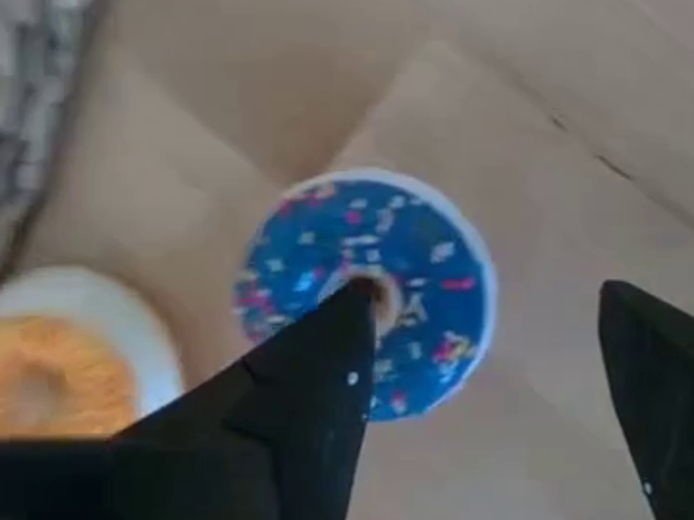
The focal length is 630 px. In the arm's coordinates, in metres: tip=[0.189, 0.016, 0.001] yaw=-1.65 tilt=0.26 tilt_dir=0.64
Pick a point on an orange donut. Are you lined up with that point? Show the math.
Orange donut: at (33, 372)
Going straight down, the gripper lands at: (513, 277)
Error right in the image ≈ -0.095 m
Error up in the image ≈ -0.019 m
Image right, in the arm's axes = (cos(yaw), sin(yaw)) = (cos(-1.65), sin(-1.65)) = (-0.079, -0.997)
Image up, in the arm's axes = (-sin(yaw), cos(yaw)) = (0.997, -0.079)
Move = error right × image right + error up × image up = -0.095 × (-0.079, -0.997) + (-0.019) × (0.997, -0.079) = (-0.011, 0.096) m
Target = tip + move = (0.189, 0.016) + (-0.011, 0.096) = (0.178, 0.112) m
Distance to move = √((-0.011)² + 0.096²) = 0.097 m
Lined up (within 0.02 m)? 0.097 ≥ 0.02, so no
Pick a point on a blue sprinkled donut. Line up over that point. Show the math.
Blue sprinkled donut: at (405, 287)
Going straight down, the gripper lands at: (513, 277)
Error right in the image ≈ -0.017 m
Error up in the image ≈ 0.003 m
Image right, in the arm's axes = (cos(yaw), sin(yaw)) = (cos(-1.65), sin(-1.65)) = (-0.079, -0.997)
Image up, in the arm's axes = (-sin(yaw), cos(yaw)) = (0.997, -0.079)
Move = error right × image right + error up × image up = -0.017 × (-0.079, -0.997) + 0.003 × (0.997, -0.079) = (0.004, 0.017) m
Target = tip + move = (0.189, 0.016) + (0.004, 0.017) = (0.193, 0.033) m
Distance to move = √(0.004² + 0.017²) = 0.017 m
Lined up already (within 0.02 m)? 0.017 < 0.02, so yes
